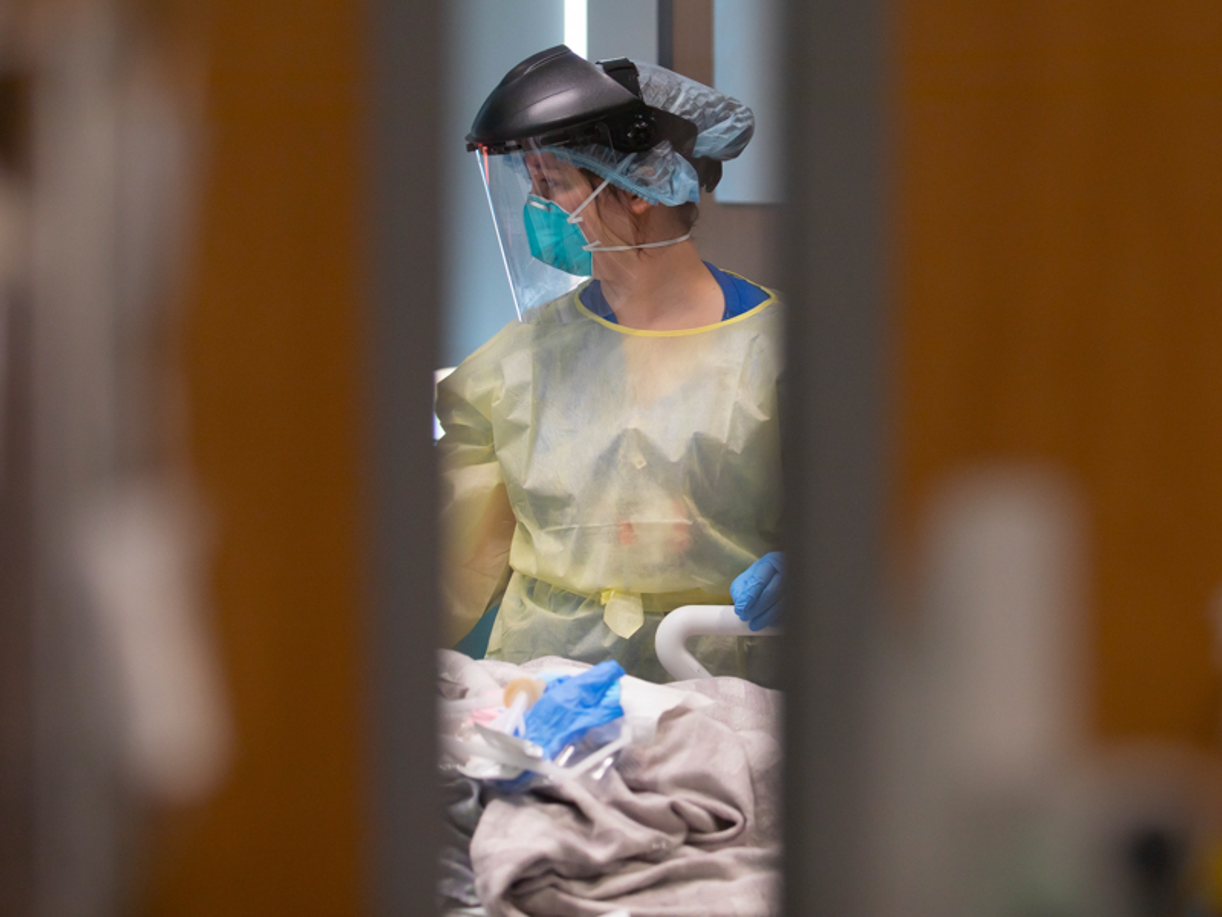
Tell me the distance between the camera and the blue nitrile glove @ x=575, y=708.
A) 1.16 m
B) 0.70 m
A) 1.16 m
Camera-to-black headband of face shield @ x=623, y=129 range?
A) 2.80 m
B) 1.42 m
B) 1.42 m
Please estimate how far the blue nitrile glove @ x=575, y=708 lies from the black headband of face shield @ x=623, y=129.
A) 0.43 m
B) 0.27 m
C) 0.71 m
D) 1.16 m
C) 0.71 m
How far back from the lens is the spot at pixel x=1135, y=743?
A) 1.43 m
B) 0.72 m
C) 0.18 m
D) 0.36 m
B) 0.72 m
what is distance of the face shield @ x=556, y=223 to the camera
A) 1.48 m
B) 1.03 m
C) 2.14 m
A) 1.48 m
